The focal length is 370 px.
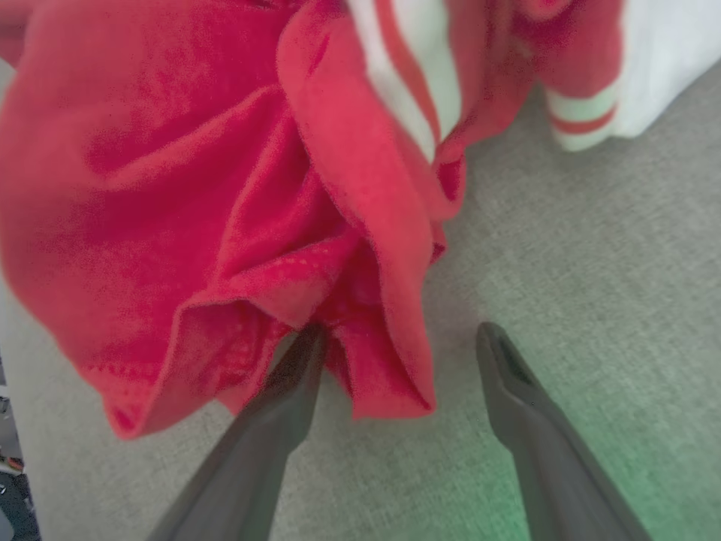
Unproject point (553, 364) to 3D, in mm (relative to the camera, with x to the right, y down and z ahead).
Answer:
(50, 24, 93)

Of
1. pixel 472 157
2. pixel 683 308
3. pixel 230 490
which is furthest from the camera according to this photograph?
pixel 472 157

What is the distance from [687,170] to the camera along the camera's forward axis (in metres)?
0.099

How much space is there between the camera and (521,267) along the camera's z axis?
0.332 ft

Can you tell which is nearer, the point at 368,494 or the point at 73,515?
the point at 368,494

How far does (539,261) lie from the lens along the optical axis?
101 mm

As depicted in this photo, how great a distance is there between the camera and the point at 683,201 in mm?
96

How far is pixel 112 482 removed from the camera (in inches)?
4.85

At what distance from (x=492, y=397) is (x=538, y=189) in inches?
2.46

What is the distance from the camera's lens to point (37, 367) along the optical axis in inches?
5.81

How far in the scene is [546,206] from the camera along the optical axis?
0.104m

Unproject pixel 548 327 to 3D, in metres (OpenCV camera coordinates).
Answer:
(0.050, 0.015, 0.096)

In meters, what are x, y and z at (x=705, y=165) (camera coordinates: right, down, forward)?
(0.101, -0.031, 0.098)

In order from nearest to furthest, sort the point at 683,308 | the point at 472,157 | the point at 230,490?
the point at 230,490
the point at 683,308
the point at 472,157

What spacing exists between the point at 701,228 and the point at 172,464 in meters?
0.170

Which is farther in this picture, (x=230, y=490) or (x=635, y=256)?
(x=635, y=256)

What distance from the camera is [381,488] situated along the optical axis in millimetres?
98

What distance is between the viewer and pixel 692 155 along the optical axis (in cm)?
9.9

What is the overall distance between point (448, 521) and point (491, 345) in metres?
0.046

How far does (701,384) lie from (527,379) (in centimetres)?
4.8

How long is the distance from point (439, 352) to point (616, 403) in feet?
0.150

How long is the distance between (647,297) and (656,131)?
5.2 centimetres

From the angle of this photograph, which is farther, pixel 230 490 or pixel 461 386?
pixel 461 386
